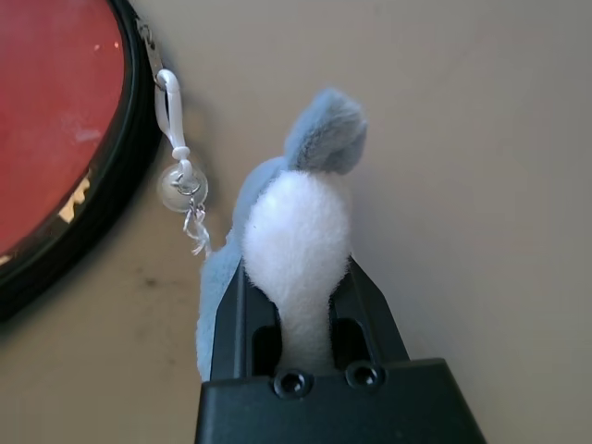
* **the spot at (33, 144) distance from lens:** 165 mm
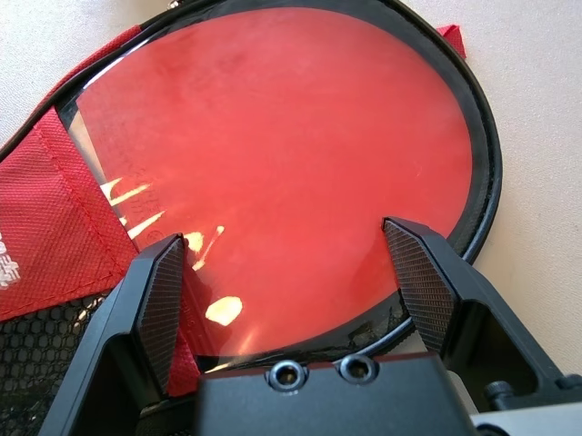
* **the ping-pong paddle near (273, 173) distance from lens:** 135 mm
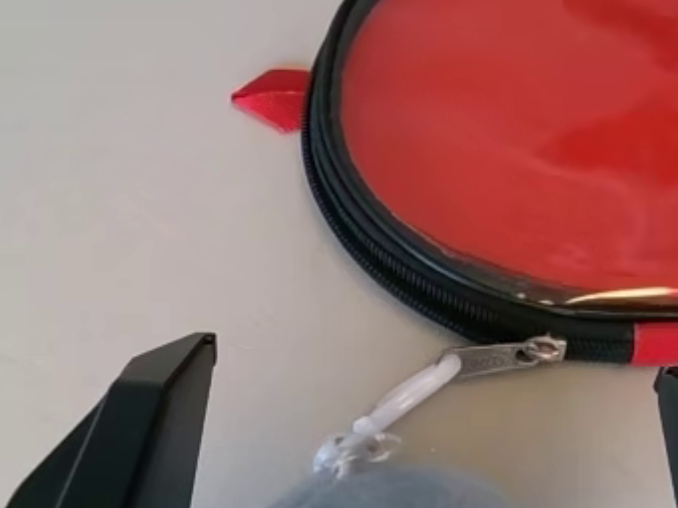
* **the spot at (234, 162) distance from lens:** 262 mm
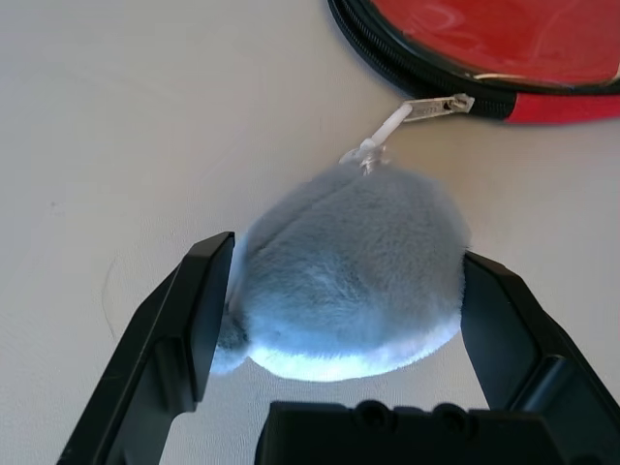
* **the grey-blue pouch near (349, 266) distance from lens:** 111 mm
